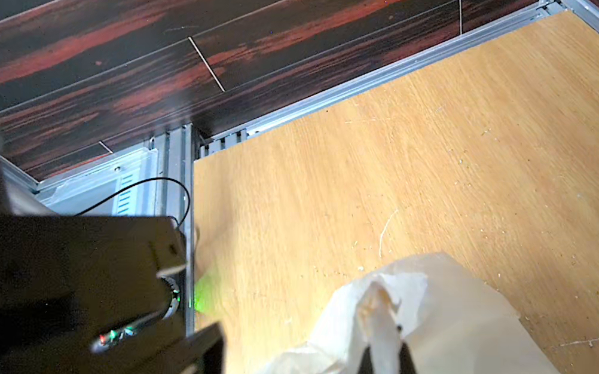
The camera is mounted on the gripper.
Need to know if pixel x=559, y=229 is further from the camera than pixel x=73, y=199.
No

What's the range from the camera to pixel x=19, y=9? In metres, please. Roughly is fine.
0.59

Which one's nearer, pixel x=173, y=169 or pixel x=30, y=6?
pixel x=30, y=6

